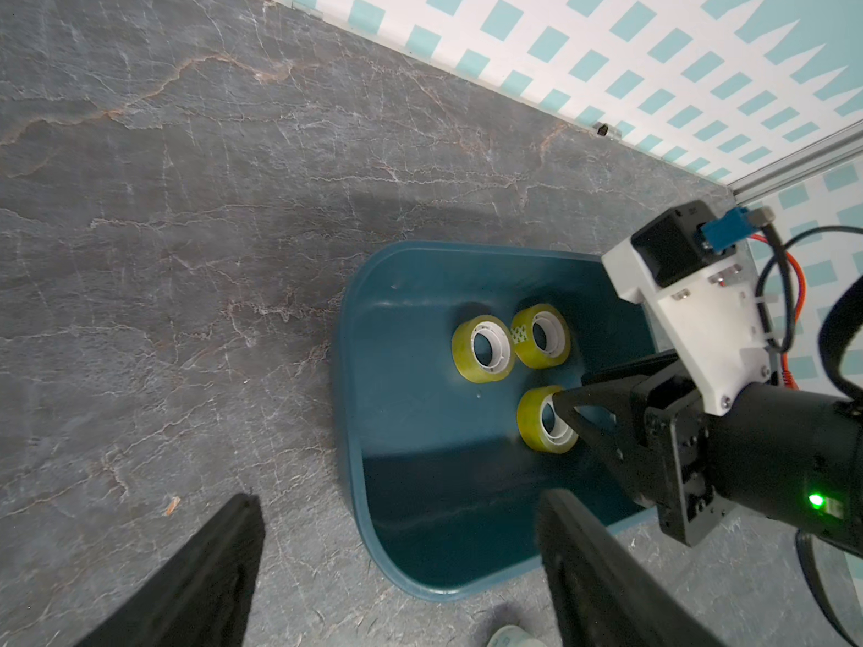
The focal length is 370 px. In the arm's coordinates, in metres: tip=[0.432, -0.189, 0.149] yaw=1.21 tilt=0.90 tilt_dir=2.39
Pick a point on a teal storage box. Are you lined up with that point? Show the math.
Teal storage box: at (443, 473)
Spot straight below the gripper: (292, 479)
Offset right in the image ≈ 0.098 m
Offset up in the image ≈ 0.000 m
Image right, in the arm's axes = (cos(yaw), sin(yaw)) = (cos(1.21), sin(1.21)) = (0.353, 0.936)
Image up, in the arm's axes = (-sin(yaw), cos(yaw)) = (-0.936, 0.353)
Move = offset right × image right + offset up × image up = 0.098 × (0.353, 0.936) + 0.000 × (-0.936, 0.353) = (0.035, 0.092) m
New position = tip + move = (0.432, -0.189) + (0.035, 0.092) = (0.467, -0.097) m
Length of the move = √(0.035² + 0.092²) = 0.098 m
Lined up (within 0.02 m)? 0.098 ≥ 0.02, so no
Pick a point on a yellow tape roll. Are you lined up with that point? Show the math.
Yellow tape roll: at (553, 442)
Spot straight below the gripper: (292, 479)
Offset right in the image ≈ 0.187 m
Offset up in the image ≈ 0.018 m
Image right, in the arm's axes = (cos(yaw), sin(yaw)) = (cos(1.21), sin(1.21)) = (0.353, 0.936)
Image up, in the arm's axes = (-sin(yaw), cos(yaw)) = (-0.936, 0.353)
Move = offset right × image right + offset up × image up = 0.187 × (0.353, 0.936) + 0.018 × (-0.936, 0.353) = (0.049, 0.181) m
New position = tip + move = (0.432, -0.189) + (0.049, 0.181) = (0.481, -0.008) m
Length of the move = √(0.049² + 0.181²) = 0.188 m
Lined up (within 0.02 m)? 0.188 ≥ 0.02, so no
